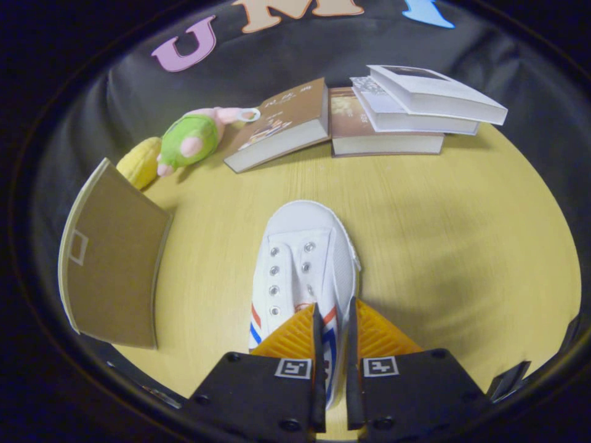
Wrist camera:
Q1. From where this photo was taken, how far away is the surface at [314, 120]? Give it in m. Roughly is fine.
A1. 0.23 m

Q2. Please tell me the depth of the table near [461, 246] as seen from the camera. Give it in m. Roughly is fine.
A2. 0.16 m

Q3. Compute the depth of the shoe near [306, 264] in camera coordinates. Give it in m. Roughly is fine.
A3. 0.15 m

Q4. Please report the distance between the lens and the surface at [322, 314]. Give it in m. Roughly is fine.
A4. 0.12 m

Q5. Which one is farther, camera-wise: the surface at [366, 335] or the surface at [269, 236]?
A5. the surface at [269, 236]

